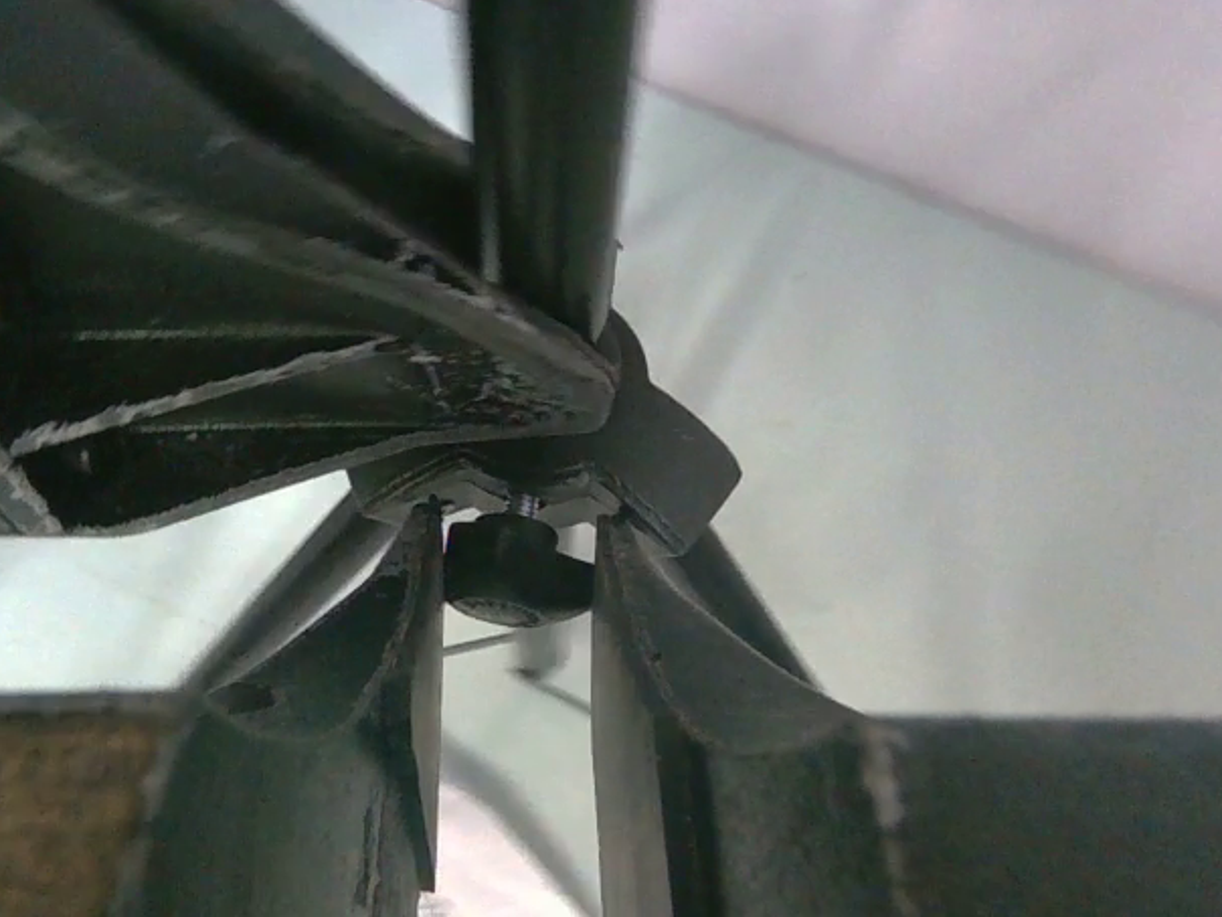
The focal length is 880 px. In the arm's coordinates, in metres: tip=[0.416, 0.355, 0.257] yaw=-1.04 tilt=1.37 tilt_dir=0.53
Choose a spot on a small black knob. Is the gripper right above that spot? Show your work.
Small black knob: pixel (516, 571)
Going straight down, the gripper lands at: (522, 530)
Offset right in the picture ~ -0.001 m
Offset up in the picture ~ -0.011 m
Picture right, in the arm's axes = (cos(yaw), sin(yaw)) = (cos(-1.04), sin(-1.04)) = (0.506, -0.862)
Picture up, in the arm's axes = (-sin(yaw), cos(yaw)) = (0.862, 0.506)
Move = offset right * picture right + offset up * picture up = -0.001 * (0.506, -0.862) + (-0.011) * (0.862, 0.506) = (-0.010, -0.005) m
Goal = tip + move = (0.416, 0.355) + (-0.010, -0.005) = (0.406, 0.350) m
Distance to move = sqrt((-0.010)**2 + (-0.005)**2) = 0.011 m
Lined up (within 0.02 m)? 0.011 < 0.02, so yes
